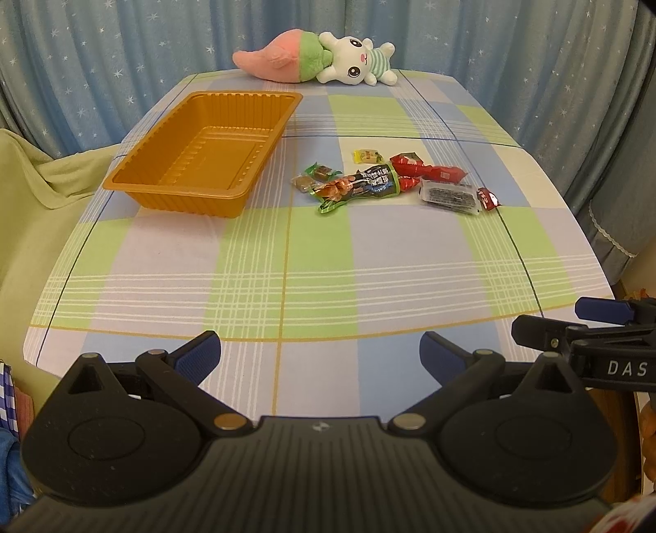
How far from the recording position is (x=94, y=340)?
26.0 centimetres

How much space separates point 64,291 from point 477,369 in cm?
43.8

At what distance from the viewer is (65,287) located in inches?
11.73

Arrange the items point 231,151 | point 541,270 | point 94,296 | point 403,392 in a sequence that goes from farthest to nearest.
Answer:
1. point 231,151
2. point 541,270
3. point 94,296
4. point 403,392

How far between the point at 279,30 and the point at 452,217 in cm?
79.9

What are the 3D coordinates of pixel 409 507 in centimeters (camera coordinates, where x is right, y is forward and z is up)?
(1.5, 3.6, -4.1)

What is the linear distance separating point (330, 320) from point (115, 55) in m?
1.04

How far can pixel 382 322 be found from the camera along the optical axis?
28.5 cm

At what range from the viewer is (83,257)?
32.8 centimetres

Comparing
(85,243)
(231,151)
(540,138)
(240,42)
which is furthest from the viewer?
(540,138)

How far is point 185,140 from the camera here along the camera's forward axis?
46.0 centimetres

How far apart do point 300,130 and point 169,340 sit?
1.290ft

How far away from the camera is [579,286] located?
29.9 cm

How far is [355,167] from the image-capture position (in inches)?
16.96

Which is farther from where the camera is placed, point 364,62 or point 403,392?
point 364,62

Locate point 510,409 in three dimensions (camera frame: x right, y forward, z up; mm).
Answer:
(45, 56, -35)

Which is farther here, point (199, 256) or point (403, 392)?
point (199, 256)

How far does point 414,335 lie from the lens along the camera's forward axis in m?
0.28

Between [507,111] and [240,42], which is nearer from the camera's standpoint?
[240,42]

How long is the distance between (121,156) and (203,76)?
16.14 inches

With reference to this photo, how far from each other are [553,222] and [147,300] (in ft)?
1.85

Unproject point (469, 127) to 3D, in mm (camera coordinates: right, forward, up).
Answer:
(302, 526, 269)

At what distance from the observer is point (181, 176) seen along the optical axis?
421 mm
